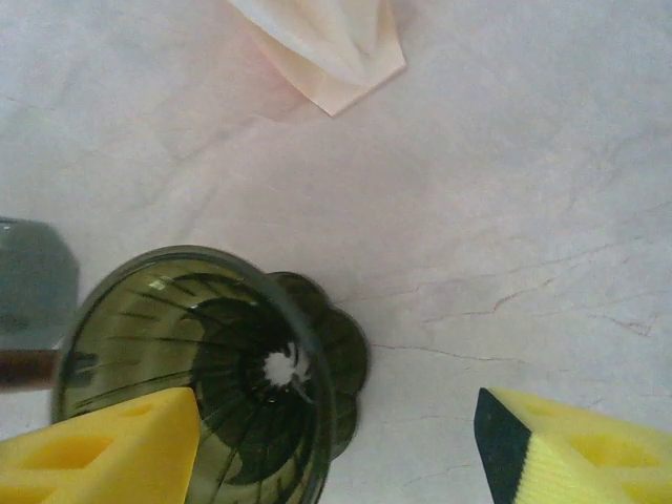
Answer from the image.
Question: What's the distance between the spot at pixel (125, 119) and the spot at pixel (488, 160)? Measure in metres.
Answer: 0.216

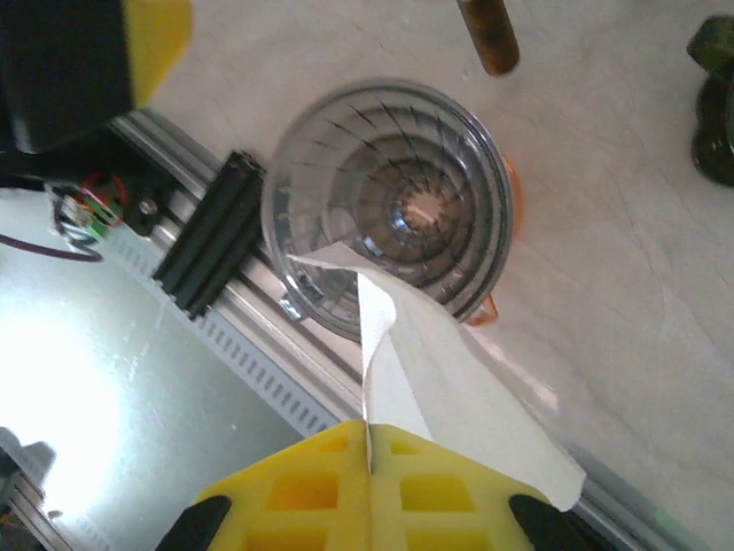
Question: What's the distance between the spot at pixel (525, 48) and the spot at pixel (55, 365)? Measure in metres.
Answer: 0.596

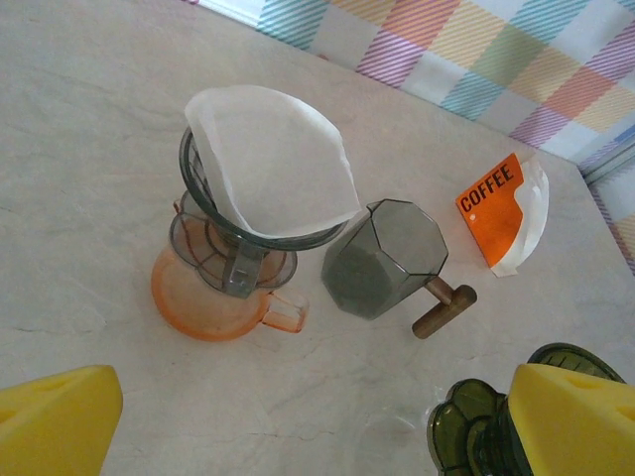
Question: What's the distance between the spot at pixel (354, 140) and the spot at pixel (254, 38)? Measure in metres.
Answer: 0.217

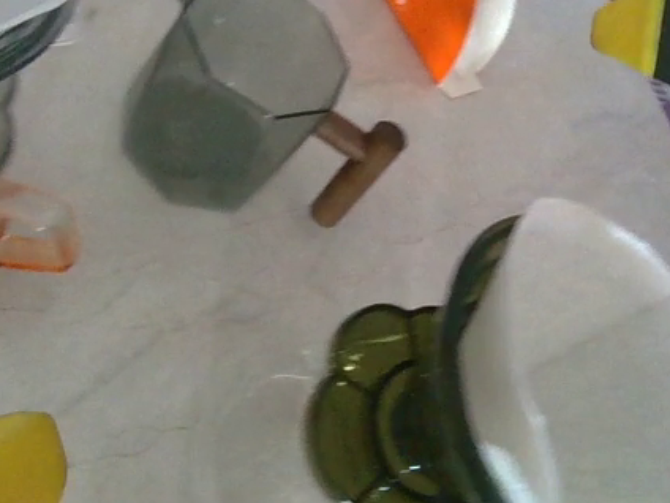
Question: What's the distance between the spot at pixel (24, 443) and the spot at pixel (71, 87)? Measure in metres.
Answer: 0.283

